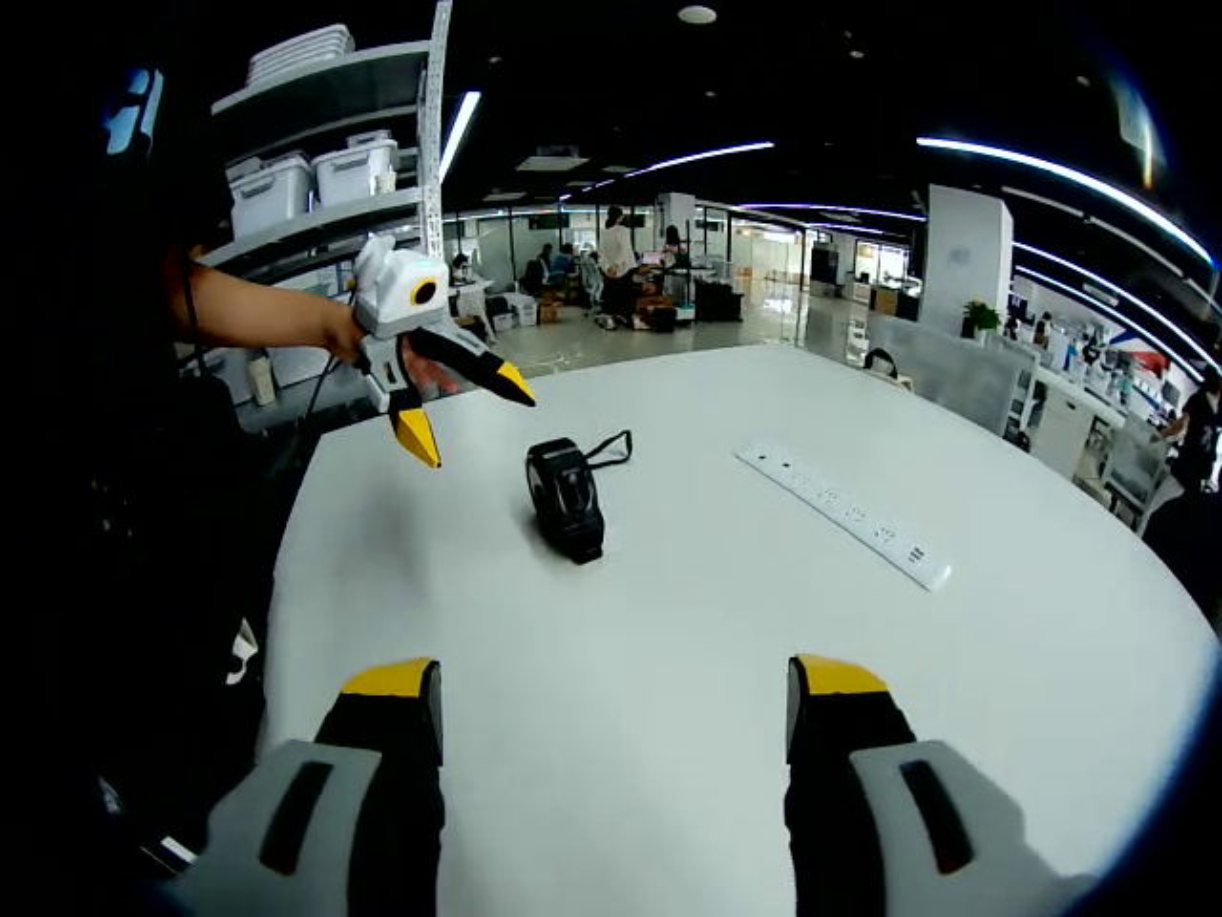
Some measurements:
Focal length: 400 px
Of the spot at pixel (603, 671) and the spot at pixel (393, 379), the spot at pixel (603, 671) is lower.
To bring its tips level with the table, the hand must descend 12 centimetres.
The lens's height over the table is 24 centimetres.
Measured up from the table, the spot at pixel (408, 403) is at 14 centimetres.
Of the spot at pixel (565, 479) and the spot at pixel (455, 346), the spot at pixel (565, 479) is lower.
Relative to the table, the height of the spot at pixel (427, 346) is 17 centimetres.
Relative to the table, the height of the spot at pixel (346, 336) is 20 centimetres.
